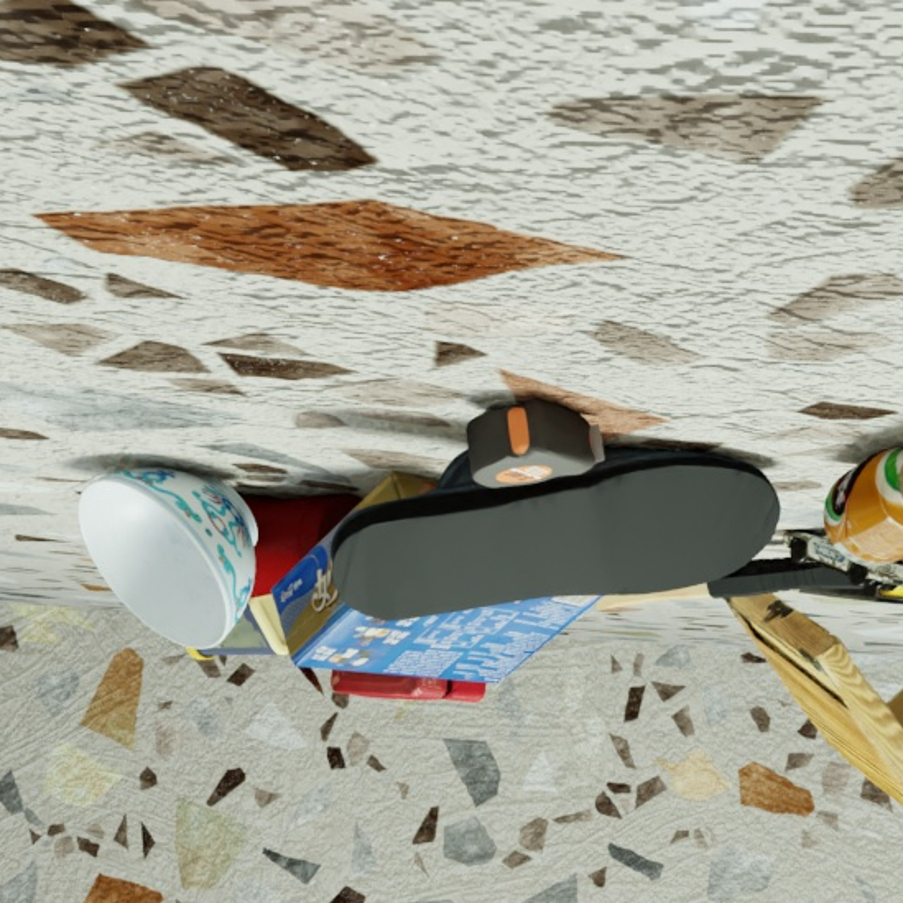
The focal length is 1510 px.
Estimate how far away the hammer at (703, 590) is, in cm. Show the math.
Edges: (596, 603), (841, 572)
Physical span parallel to the image plane: about 21.7 cm
Span in the image = sqrt((841 - 596)^2 + (603 - 572)^2) = 247 px
Distance = focal length * physical span / span in the image = 1510 * 21.7 / 247 = 132.7 cm
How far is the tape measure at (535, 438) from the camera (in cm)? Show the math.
Edges: (467, 454), (599, 428)
Physical span parallel to the image plane: about 6.9 cm
Span in the image = sqrt((599 - 467)^2 + (454 - 428)^2) = 135 px
Distance = focal length * physical span / span in the image = 1510 * 6.9 / 135 = 77.2 cm
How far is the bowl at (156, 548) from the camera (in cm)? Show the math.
Edges: (176, 469), (176, 644)
Physical span parallel to the image plane: about 12.7 cm
Span in the image = 644 - 469 = 175 px
Distance = focal length * physical span / span in the image = 1510 * 12.7 / 175 = 109.6 cm
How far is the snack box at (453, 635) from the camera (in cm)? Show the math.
Edges: (251, 612), (598, 597)
Physical span parallel to the image plane: about 25.7 cm
Span in the image = sqrt((598 - 251)^2 + (612 - 597)^2) = 347 px
Distance = focal length * physical span / span in the image = 1510 * 25.7 / 347 = 111.8 cm
